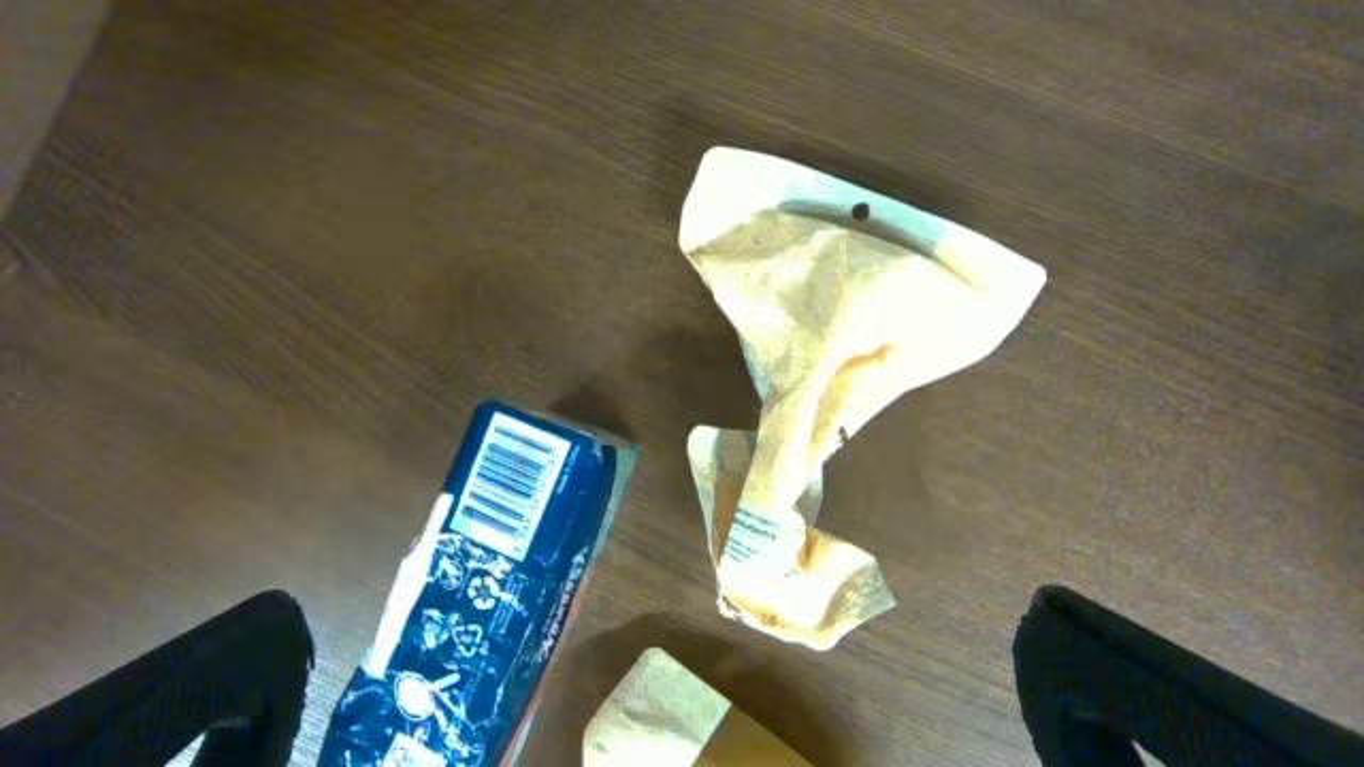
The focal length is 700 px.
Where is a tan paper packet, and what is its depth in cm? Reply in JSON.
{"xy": [864, 309], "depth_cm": 26.6}
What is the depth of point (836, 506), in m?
0.31
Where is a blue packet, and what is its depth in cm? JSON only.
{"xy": [433, 710], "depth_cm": 24.3}
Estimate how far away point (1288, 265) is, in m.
0.30
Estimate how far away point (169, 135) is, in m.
0.36
